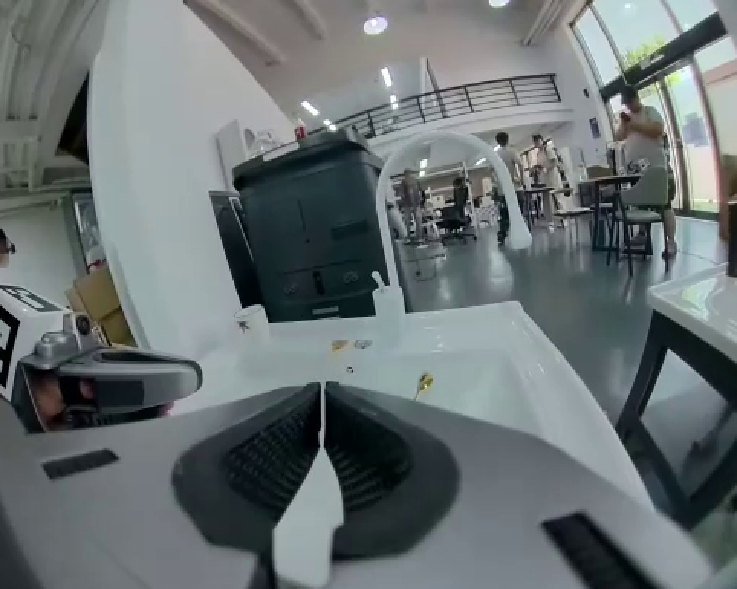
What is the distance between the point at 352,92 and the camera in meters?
4.49

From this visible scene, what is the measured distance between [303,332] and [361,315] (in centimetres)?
28.8

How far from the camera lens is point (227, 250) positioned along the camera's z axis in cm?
90.3

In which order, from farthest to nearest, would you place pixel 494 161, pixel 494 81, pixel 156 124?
1. pixel 494 81
2. pixel 156 124
3. pixel 494 161

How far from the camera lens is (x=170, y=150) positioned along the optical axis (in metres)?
0.40

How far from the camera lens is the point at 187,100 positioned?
16.38 inches

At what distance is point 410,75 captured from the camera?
4.23 metres

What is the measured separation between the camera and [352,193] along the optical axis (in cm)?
69.3

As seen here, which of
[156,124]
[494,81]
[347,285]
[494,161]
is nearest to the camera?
[494,161]

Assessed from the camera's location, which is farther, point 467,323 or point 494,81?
point 494,81

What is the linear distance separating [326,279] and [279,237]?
22.3 centimetres

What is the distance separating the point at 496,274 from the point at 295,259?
2.33 m

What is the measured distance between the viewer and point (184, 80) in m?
0.39

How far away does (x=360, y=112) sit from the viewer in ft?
15.88

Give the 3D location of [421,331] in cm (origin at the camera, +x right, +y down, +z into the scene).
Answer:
(10.9, 7.6, 48.0)

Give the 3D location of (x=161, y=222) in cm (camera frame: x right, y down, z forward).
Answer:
(-49.0, -16.4, 39.9)

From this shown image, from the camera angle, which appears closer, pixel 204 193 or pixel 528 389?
pixel 528 389

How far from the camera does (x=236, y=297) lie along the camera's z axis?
0.64 meters

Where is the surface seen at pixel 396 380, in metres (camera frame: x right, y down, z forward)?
(0.056, 0.163, 0.437)

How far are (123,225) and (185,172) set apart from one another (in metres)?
0.23

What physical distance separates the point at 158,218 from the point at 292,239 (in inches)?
16.66

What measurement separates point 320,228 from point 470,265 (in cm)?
255.1

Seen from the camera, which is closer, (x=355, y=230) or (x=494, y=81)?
(x=355, y=230)
